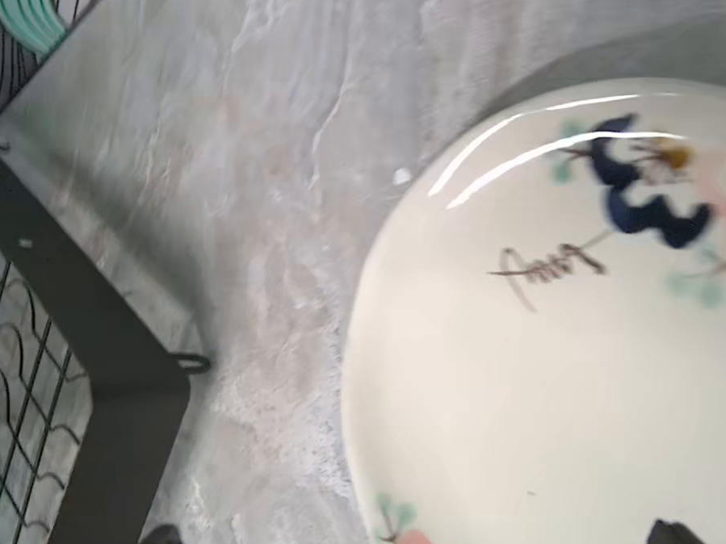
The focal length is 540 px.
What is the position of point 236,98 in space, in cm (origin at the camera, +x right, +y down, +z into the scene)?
(-7.5, -9.9, 33.3)

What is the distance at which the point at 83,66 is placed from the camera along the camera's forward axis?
461 mm

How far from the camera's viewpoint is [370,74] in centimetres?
27.0

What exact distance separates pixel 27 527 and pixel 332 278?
0.313m

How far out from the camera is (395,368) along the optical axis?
0.246m

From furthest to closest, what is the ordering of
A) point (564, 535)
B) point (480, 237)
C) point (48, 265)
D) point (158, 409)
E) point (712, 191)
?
point (48, 265), point (158, 409), point (480, 237), point (564, 535), point (712, 191)

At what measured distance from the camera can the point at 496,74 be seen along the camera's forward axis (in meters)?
0.227

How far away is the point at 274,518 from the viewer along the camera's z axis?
286 millimetres

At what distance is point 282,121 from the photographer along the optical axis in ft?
1.007

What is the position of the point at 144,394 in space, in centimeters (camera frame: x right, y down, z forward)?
(-10.5, 5.5, 28.0)

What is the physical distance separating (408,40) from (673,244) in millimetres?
150

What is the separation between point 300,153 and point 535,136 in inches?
5.22

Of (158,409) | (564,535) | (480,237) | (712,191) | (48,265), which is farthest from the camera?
(48,265)

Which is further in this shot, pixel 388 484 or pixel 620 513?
pixel 388 484

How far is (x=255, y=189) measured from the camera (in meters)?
0.315

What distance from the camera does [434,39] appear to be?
0.248 metres

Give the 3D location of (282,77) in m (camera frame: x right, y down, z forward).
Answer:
(-0.044, -0.104, 0.310)

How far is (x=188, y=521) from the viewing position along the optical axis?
1.075 ft

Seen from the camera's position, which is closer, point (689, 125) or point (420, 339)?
point (689, 125)

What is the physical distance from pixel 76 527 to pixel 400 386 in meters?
0.177

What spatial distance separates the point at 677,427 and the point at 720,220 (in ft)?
0.214

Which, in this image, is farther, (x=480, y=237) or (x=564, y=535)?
(x=480, y=237)

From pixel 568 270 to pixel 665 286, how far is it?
3.4 cm
